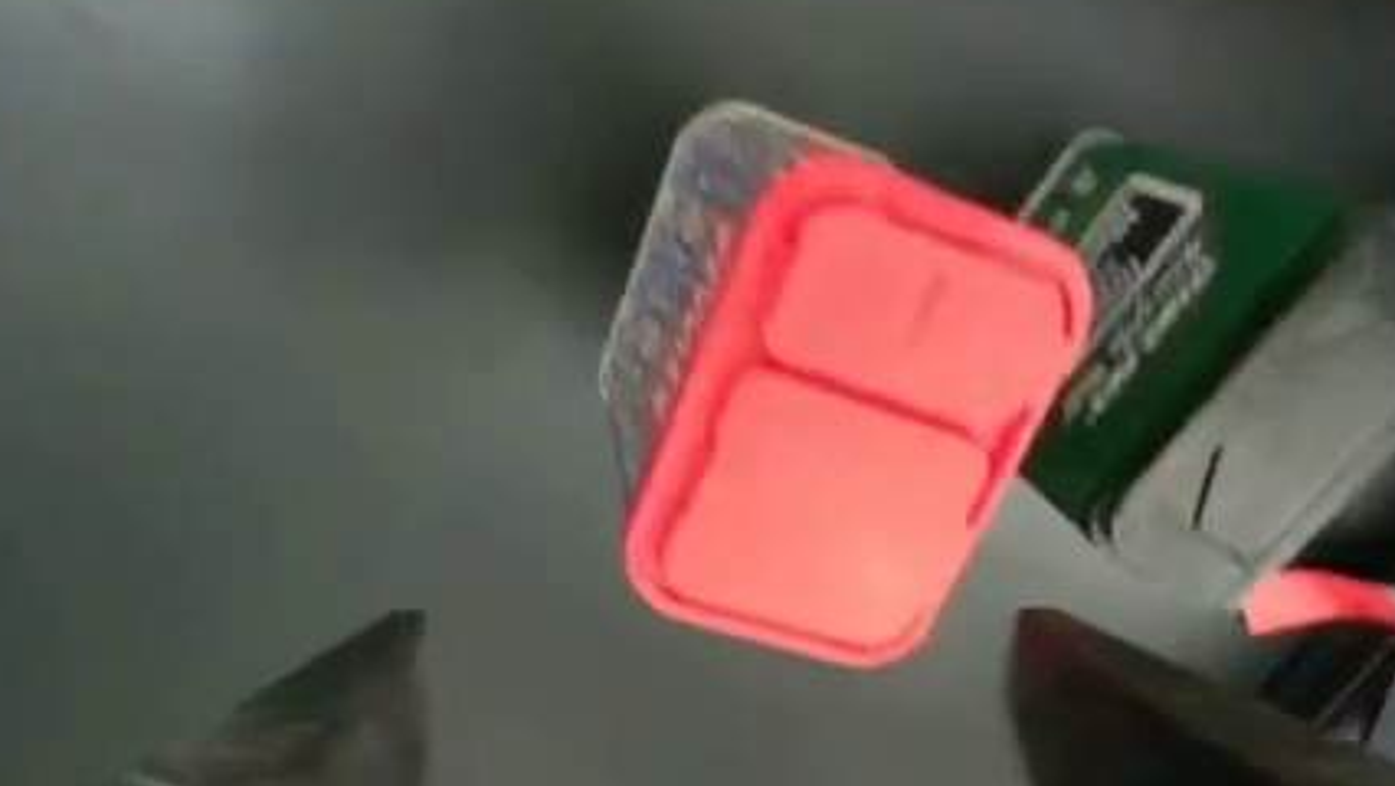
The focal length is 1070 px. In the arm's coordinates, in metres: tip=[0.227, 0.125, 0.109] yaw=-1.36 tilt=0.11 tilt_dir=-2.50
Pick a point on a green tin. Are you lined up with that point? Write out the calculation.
Green tin: at (1173, 329)
Spot straight below the gripper: (715, 522)
Error right in the picture: about 0.070 m
Error up in the picture: about 0.017 m
Picture right, in the arm's axes = (cos(yaw), sin(yaw)) = (cos(-1.36), sin(-1.36)) = (0.209, -0.978)
Picture up, in the arm's axes = (-sin(yaw), cos(yaw)) = (0.978, 0.209)
Move = error right * picture right + error up * picture up = 0.070 * (0.209, -0.978) + 0.017 * (0.978, 0.209) = (0.031, -0.065) m
New position = tip + move = (0.227, 0.125) + (0.031, -0.065) = (0.258, 0.060) m
Length of the move = sqrt(0.031^2 + (-0.065)^2) = 0.072 m
Lined up (within 0.02 m)? 0.072 >= 0.02, so no
